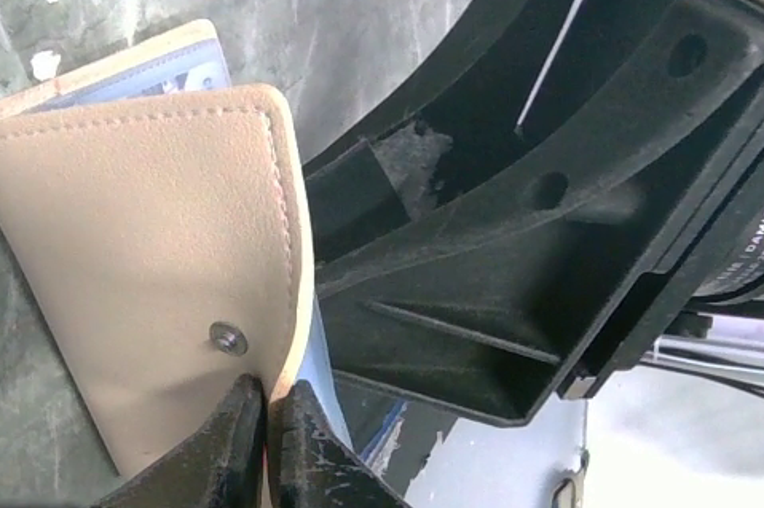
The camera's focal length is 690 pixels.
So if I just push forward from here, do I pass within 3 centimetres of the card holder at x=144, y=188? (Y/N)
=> N.
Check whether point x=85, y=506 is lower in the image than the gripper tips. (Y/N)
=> Y.
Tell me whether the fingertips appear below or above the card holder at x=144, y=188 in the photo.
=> Below.
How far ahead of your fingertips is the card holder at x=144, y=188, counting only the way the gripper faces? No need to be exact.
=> 0.02 metres.
